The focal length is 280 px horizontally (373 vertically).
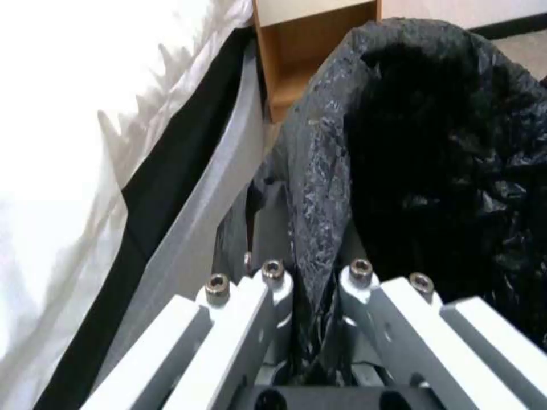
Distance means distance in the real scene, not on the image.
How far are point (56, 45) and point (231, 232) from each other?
0.887ft

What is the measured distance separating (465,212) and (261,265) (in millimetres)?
163

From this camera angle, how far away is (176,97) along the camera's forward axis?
51.5cm

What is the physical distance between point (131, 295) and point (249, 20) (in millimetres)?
807

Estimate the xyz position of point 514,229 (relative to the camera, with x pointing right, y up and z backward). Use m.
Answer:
(0.157, -0.012, -0.177)

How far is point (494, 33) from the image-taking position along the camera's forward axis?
109.3 cm

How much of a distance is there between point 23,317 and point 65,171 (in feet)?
0.333

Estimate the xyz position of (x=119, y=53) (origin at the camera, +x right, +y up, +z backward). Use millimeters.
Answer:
(-201, 149, -363)

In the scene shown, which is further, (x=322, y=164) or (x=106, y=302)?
(x=106, y=302)

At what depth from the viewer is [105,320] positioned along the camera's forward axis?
1.320 ft

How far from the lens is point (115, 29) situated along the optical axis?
360 mm

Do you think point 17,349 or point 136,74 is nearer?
point 17,349

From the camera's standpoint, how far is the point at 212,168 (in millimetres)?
660

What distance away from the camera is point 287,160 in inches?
4.78

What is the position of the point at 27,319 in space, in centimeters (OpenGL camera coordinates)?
(-21.2, -7.5, -23.8)

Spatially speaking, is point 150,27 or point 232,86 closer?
point 150,27

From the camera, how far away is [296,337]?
0.302 ft

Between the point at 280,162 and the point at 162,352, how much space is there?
7.9 centimetres

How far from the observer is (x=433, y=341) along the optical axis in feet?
0.209

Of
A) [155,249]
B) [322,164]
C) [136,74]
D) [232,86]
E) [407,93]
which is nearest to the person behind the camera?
[322,164]

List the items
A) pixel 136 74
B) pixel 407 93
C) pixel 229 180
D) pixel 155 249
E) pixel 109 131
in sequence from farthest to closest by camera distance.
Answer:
pixel 229 180 → pixel 155 249 → pixel 136 74 → pixel 109 131 → pixel 407 93

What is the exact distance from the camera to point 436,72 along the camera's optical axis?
15.1 centimetres

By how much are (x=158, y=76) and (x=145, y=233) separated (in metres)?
0.202
